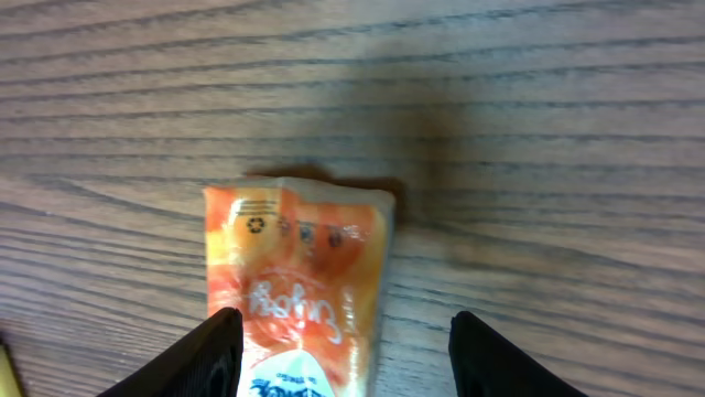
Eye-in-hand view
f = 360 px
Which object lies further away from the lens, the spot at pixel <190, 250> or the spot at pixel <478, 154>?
the spot at pixel <190, 250>
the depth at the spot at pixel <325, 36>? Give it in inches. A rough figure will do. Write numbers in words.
four inches
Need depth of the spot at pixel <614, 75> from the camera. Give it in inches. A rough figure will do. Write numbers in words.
four inches
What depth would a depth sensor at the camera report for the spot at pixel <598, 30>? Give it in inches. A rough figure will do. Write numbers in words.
four inches
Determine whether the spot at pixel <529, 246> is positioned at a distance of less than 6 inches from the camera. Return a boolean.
true
